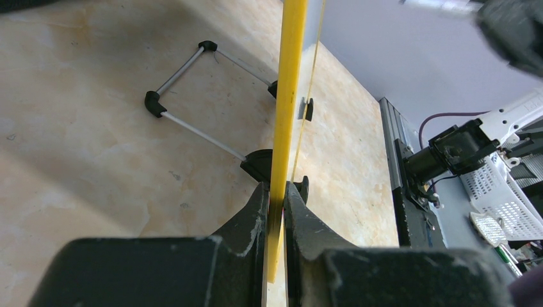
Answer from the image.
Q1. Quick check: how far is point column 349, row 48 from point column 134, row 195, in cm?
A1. 73.0 cm

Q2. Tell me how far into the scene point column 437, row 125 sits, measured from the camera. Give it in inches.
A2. 32.9 in

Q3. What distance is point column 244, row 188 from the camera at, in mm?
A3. 259 mm

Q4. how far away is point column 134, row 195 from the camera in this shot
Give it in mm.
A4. 188 mm

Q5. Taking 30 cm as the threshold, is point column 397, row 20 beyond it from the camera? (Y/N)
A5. Y

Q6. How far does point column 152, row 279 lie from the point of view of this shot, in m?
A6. 0.034 m

